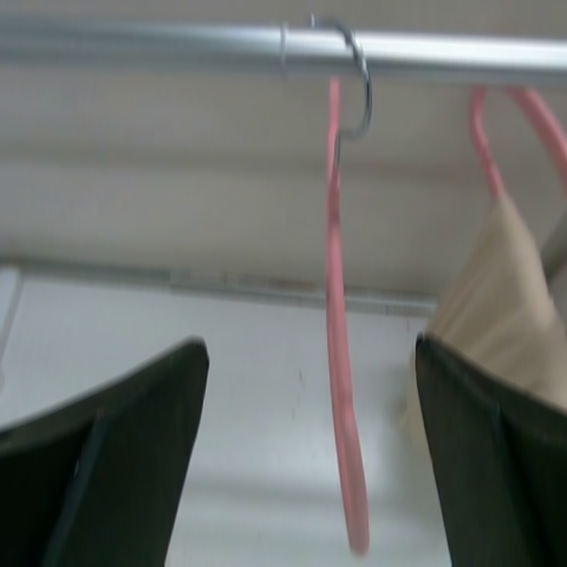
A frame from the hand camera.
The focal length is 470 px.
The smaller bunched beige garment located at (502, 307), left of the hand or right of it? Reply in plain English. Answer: Right, I think.
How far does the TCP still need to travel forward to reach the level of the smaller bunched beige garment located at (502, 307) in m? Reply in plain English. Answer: Approx. 0.134 metres.
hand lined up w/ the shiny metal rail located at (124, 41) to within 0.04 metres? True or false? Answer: false
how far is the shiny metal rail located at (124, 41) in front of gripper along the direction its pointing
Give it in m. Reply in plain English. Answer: Approx. 0.107 metres.
